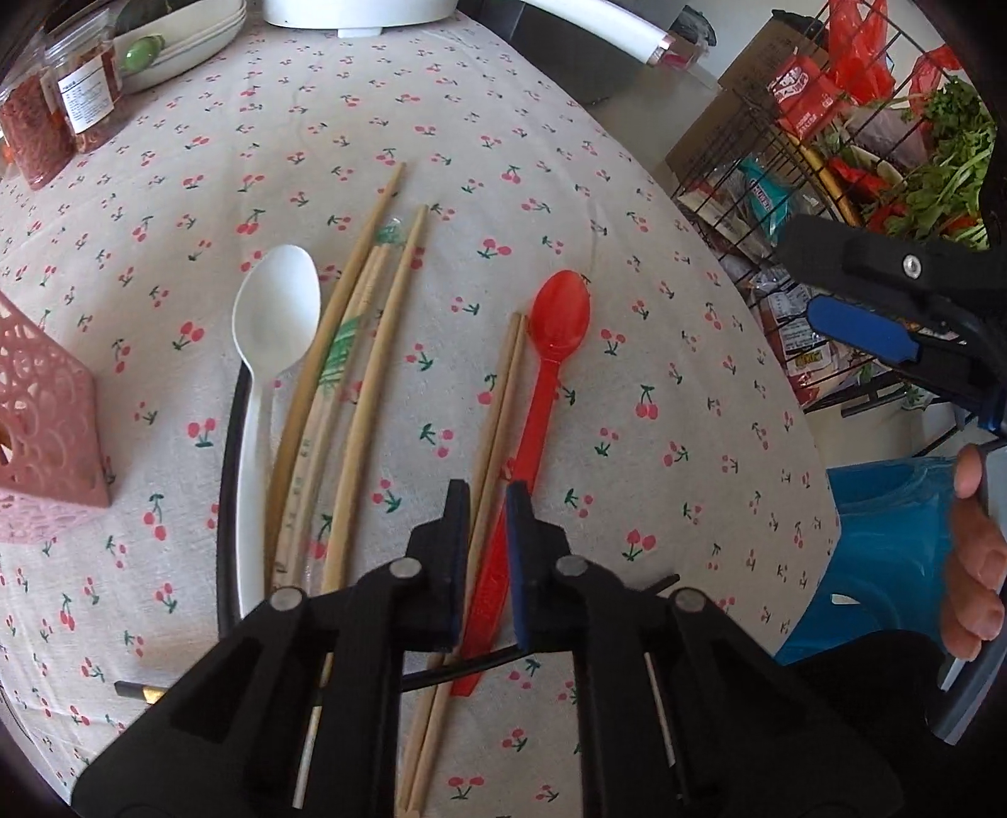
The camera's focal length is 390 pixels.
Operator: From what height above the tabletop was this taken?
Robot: 14.1 centimeters
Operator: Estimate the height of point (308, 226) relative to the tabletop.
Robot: 0.0 centimeters
